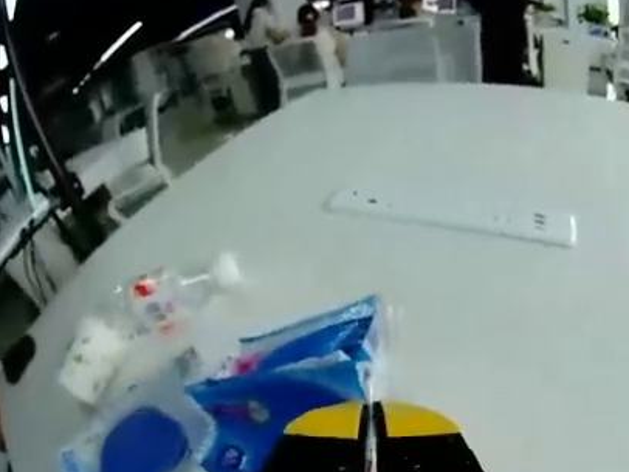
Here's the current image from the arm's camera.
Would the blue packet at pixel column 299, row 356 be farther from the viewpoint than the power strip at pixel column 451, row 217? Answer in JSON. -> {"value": false}
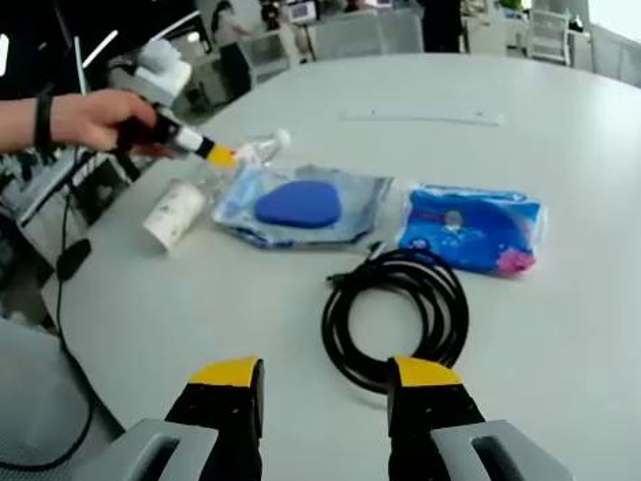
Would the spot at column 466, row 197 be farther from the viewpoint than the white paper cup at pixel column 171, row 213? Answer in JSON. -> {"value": false}
